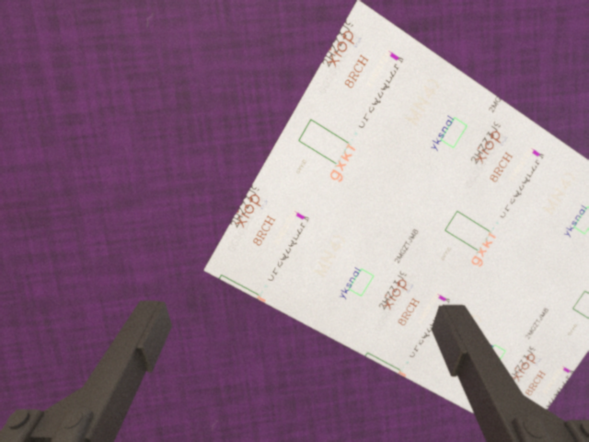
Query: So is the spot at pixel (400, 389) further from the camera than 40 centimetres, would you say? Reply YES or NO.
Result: NO.
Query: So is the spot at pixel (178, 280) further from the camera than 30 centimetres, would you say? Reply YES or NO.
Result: NO.
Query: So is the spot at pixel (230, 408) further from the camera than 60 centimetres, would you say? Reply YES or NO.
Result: NO.
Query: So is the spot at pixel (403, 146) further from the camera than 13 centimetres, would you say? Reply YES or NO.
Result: YES.
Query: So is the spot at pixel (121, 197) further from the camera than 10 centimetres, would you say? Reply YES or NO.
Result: YES.
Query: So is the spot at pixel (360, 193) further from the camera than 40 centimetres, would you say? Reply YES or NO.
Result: NO.
